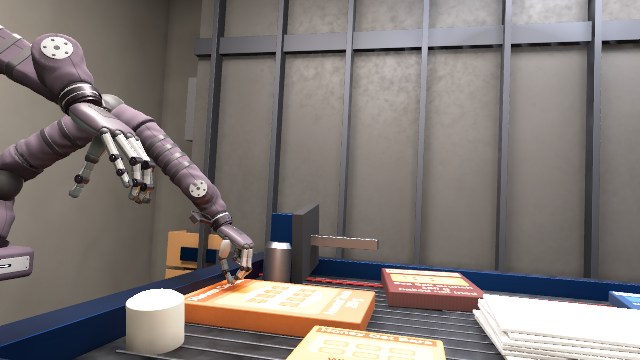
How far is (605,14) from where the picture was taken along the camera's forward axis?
2.064 meters

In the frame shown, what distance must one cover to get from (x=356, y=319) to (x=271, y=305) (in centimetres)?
21.4

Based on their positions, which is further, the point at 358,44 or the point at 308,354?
the point at 358,44

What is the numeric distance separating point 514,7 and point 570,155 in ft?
2.669

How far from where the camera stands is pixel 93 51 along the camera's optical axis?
252.6 centimetres

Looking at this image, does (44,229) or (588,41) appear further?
(44,229)

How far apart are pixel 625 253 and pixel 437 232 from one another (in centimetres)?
86.2

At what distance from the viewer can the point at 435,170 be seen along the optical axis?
219.9 cm

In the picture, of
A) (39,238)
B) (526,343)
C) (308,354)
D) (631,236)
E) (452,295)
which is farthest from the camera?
(39,238)

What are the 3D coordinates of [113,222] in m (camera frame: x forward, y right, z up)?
(2.748, -1.361, -0.280)

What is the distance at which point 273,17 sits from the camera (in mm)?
2465

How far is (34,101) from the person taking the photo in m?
2.153

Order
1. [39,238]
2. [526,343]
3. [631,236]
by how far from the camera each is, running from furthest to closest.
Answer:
1. [39,238]
2. [631,236]
3. [526,343]

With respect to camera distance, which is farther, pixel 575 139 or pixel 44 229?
pixel 44 229

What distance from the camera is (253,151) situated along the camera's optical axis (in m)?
2.438

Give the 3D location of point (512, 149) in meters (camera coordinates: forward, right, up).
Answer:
(2.120, 0.979, 0.155)

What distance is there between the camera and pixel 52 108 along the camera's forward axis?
2.259 m

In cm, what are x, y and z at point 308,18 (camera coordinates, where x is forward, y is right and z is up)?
(241.5, -6.7, 93.5)

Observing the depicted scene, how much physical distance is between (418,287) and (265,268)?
533mm

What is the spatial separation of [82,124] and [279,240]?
1005 mm

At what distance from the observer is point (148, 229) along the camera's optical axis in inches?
122.46

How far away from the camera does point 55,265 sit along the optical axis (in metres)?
2.317

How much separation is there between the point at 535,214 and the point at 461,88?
74.1cm
